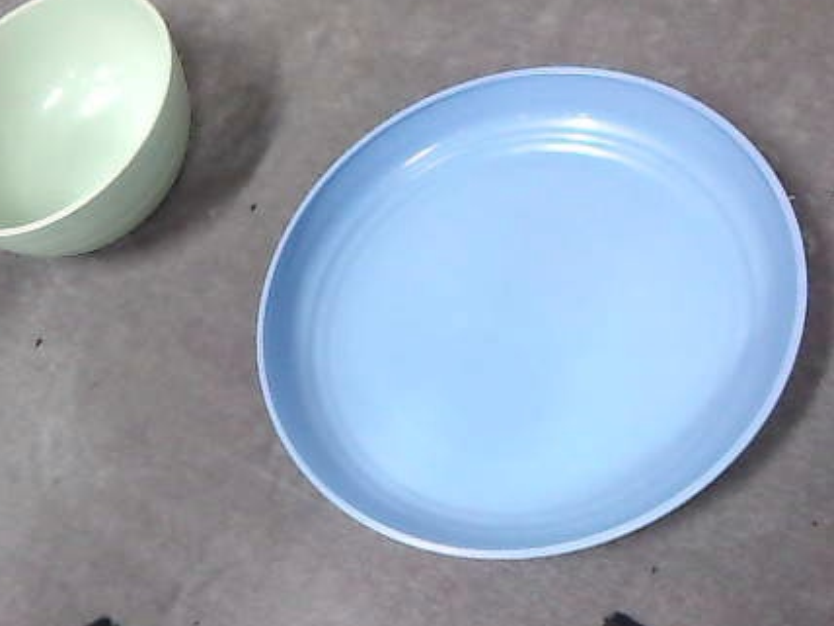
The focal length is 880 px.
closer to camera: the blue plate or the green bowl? Should be the blue plate.
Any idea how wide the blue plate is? Roughly 7.8 inches.
